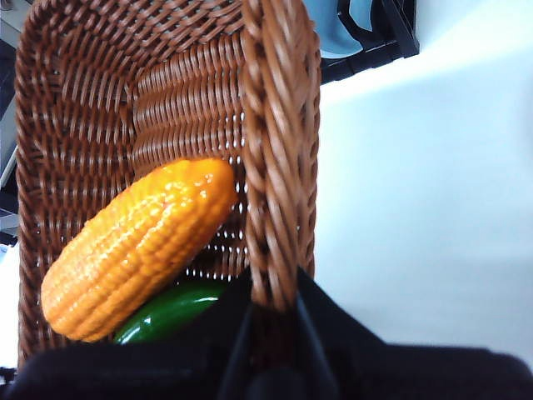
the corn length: 11.2 cm
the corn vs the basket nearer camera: The corn
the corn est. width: 4.3 cm
